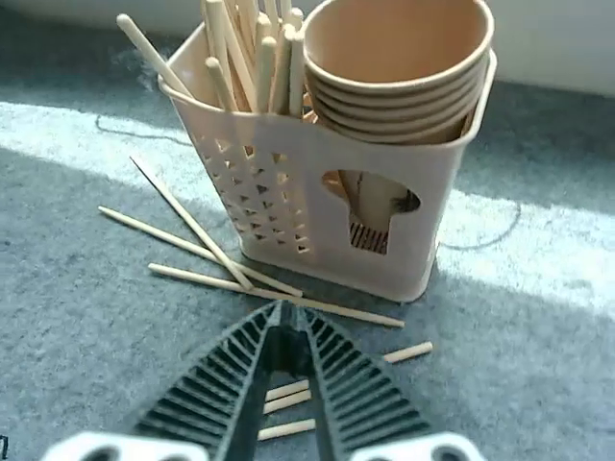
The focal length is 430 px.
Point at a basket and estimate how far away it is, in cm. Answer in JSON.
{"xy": [291, 216], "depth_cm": 25.8}
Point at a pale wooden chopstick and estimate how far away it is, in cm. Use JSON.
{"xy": [139, 162], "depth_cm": 39.4}
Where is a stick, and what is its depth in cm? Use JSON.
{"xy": [167, 271], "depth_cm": 32.5}
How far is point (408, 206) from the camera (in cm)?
21.7
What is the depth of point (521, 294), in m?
0.30
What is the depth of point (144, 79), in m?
0.47
